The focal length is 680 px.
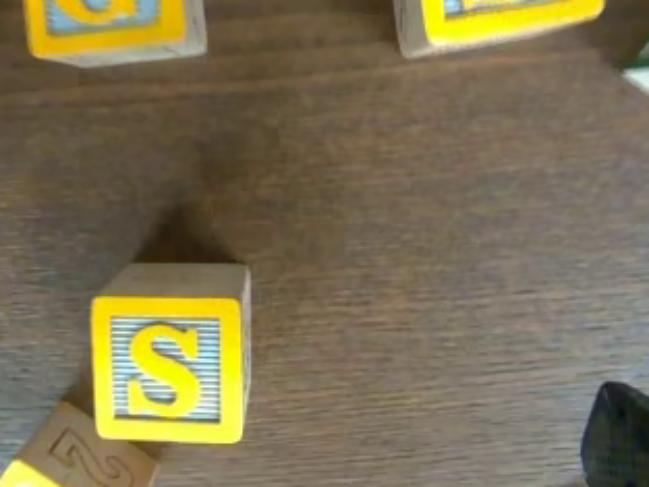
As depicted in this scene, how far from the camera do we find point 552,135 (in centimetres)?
16.1

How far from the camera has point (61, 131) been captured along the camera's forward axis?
0.515 ft

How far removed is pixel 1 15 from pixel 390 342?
0.124m

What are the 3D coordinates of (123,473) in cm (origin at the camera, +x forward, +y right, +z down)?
(15.8, -4.8, 5.5)

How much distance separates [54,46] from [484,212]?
0.102 m

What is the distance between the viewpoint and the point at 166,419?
13.6cm

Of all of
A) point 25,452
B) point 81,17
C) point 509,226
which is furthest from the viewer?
point 509,226

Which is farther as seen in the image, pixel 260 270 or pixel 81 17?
pixel 260 270

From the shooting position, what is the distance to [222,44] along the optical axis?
0.155 m

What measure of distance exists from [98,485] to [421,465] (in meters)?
0.078

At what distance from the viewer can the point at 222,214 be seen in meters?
0.162

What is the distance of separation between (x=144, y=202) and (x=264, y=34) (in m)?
0.050

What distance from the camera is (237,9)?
153mm

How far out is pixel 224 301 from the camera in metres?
0.132

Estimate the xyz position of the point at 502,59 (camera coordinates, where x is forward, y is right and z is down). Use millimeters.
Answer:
(157, 39, -42)

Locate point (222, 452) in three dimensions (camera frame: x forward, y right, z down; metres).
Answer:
(0.173, -0.026, 0.053)

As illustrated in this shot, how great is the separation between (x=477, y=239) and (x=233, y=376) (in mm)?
67

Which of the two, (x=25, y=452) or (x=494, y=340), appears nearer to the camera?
(x=25, y=452)

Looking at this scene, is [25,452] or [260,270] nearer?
[25,452]

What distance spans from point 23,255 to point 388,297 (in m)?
0.091

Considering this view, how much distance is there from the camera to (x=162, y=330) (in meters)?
0.133

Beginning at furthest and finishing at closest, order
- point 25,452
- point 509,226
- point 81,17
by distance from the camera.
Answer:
point 509,226, point 25,452, point 81,17

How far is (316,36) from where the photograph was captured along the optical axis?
0.509 ft
